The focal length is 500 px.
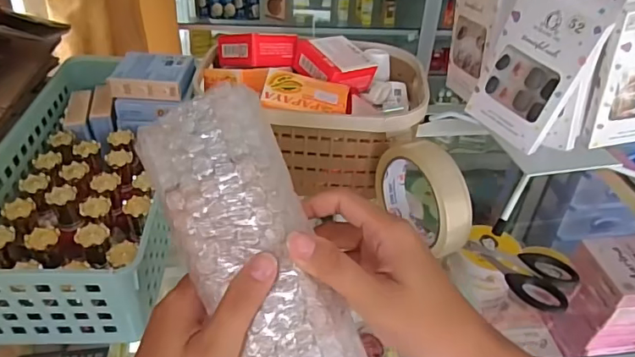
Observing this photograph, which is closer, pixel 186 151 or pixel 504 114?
pixel 186 151

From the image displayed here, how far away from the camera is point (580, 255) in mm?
538

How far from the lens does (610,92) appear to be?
1.280ft

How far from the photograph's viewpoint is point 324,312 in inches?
9.99

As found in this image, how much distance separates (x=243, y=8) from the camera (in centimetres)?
175.5

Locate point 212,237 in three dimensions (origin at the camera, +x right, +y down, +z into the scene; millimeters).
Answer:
(-53, 30, 257)

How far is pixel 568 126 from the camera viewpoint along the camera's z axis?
1.291 ft

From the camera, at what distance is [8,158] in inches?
15.62

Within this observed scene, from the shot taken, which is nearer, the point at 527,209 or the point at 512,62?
the point at 512,62

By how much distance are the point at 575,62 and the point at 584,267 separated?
0.266m

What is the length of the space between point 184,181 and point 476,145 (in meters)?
0.433

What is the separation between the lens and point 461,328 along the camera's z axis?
25.7cm

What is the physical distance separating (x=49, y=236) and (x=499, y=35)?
0.369m

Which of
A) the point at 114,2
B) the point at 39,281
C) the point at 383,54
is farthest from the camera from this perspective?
the point at 114,2

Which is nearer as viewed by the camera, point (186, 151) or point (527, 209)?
point (186, 151)

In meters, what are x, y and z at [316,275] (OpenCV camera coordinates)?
(-0.001, 0.049, 0.255)

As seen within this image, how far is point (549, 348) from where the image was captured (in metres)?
0.575

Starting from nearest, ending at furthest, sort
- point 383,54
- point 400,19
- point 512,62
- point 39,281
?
point 39,281, point 512,62, point 383,54, point 400,19

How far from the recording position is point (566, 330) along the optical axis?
567 mm

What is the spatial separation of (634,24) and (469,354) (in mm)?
269

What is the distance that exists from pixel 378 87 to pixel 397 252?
0.278 m

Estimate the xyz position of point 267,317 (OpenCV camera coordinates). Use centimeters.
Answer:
(-2.5, 7.0, 25.3)
